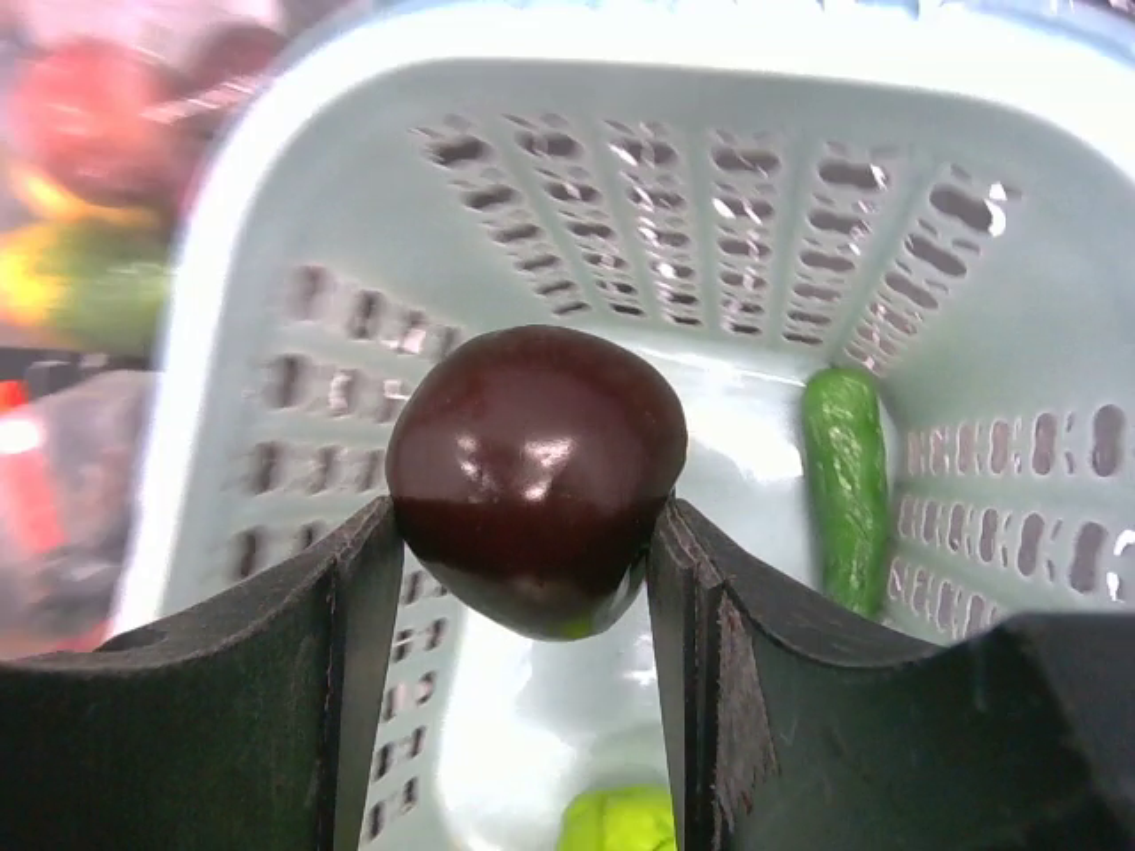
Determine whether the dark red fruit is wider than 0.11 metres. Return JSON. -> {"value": false}
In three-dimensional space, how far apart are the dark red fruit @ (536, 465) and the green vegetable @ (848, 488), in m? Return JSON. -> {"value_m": 0.155}
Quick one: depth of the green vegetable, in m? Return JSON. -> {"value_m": 0.240}
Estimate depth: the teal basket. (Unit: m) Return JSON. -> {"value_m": 0.167}
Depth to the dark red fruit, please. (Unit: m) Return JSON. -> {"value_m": 0.125}
